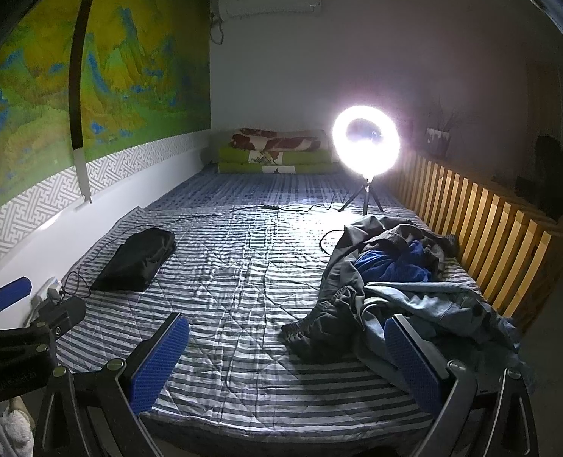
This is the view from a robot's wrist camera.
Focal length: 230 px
Figure out the depth difference between pixel (152, 242) and the closer striped bed located at (247, 296)
(in m) Number only.
0.132
How much distance separates the camera from the small tripod located at (367, 146)? (in m) Number only.
0.862
quick q: the folded black garment located at (136, 260) farther from cam than pixel (173, 112)?
no
Tell me the distance from the viewpoint to pixel (306, 437). (in m) Number only.
0.239
how far away is pixel (409, 132) from the camera in this shot
(in m) Number only.
1.246
Please tell me the depth of pixel (267, 177) as seen from the camera. (in m) Number only.
1.588
Between pixel (113, 356) and pixel (117, 160), what's closest to the camera?
pixel (113, 356)
